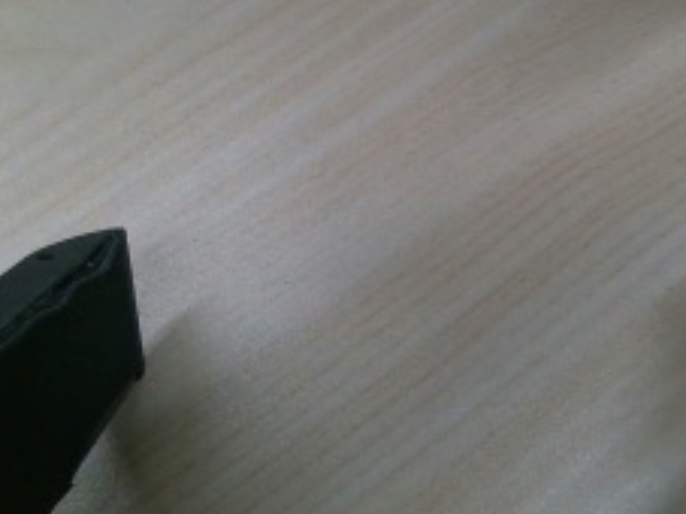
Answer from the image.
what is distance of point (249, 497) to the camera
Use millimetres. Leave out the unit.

93

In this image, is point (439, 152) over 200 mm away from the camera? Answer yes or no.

no

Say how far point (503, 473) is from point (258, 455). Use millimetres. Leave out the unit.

35

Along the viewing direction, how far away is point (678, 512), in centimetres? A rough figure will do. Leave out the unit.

9

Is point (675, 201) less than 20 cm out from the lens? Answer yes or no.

yes

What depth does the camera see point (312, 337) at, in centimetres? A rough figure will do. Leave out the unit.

10

